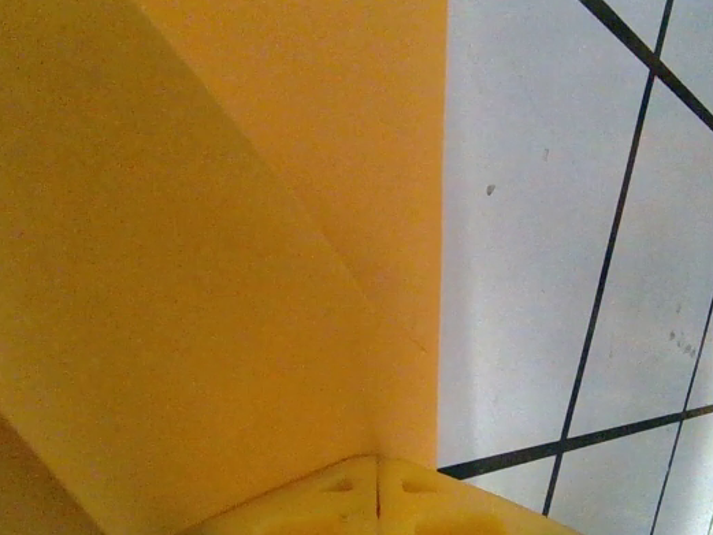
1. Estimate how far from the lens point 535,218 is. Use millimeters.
About 112 mm.
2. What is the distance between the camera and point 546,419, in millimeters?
Estimated at 132 mm.
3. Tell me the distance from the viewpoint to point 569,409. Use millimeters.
About 140 mm from the camera.
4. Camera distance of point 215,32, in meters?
Point 215,32 sits about 0.064 m away.
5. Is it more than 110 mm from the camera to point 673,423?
yes
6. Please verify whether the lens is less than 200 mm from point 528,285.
yes
